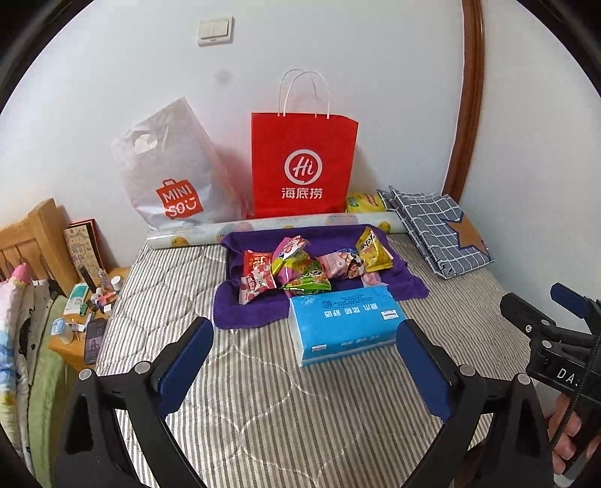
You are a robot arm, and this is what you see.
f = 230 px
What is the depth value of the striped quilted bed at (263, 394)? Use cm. Approximately 25.5 cm.
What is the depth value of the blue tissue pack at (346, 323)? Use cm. Approximately 28.9 cm.
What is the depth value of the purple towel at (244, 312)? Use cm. Approximately 32.3 cm.
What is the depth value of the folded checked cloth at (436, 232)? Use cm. Approximately 54.8 cm.
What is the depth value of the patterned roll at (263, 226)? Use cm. Approximately 49.4 cm.
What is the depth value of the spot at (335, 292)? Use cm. Approximately 33.2 cm.
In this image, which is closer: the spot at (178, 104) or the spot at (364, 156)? I'd say the spot at (178, 104).
